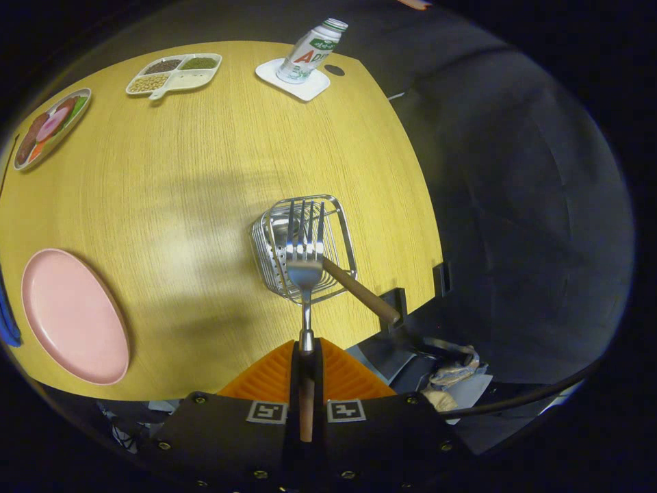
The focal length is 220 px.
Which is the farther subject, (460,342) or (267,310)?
(460,342)

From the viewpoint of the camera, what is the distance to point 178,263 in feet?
0.763

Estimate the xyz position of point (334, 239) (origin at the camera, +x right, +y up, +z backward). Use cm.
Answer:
(0.9, 1.1, -34.2)

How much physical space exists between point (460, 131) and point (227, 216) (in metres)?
0.764

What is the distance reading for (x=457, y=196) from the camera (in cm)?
70.9

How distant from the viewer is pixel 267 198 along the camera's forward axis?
299 millimetres

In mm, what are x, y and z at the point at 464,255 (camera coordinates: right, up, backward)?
(557, -37, -798)

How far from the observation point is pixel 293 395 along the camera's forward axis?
0.243ft

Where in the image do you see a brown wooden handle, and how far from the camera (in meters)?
[363, 294], 0.199 meters

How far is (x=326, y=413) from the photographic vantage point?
5.9cm

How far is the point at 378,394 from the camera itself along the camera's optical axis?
7.5 cm

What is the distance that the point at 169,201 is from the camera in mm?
230

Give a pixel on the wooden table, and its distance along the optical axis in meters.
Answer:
(195,191), 0.249 meters

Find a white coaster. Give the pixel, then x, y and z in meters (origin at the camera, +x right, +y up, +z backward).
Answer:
(300, 91), at (-0.045, 0.345, -0.331)

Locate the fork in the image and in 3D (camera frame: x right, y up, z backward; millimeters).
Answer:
(304, 263), at (-15, -13, -144)

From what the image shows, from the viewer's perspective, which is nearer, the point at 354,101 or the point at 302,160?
the point at 302,160

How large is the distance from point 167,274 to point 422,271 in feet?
1.568

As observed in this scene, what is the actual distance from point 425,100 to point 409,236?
61.1 cm

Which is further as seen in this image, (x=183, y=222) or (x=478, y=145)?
(x=478, y=145)

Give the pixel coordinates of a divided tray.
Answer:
(174, 74)

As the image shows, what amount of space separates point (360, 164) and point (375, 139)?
0.336ft

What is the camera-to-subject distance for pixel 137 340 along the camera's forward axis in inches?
7.45

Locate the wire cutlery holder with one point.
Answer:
(339,226)
